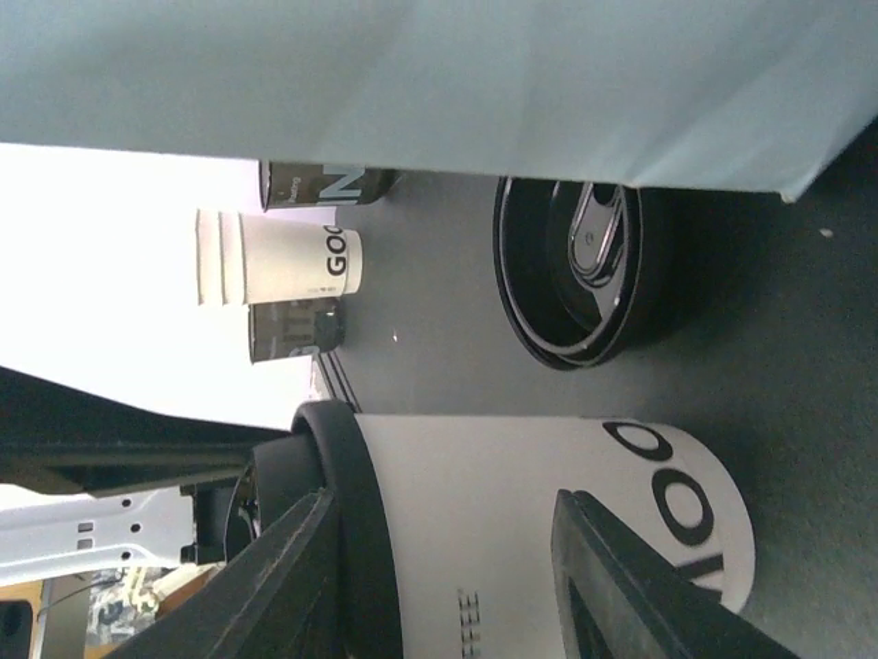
Set the gripper width for the cup seen at 257,260: how wide is it, in inches?
2.9
Need to know how long the cup seen at 257,260 is before moving on. Give it in inches.
5.6
What's the z-distance of the cup seen at 257,260 from the camera, in inches?
18.2
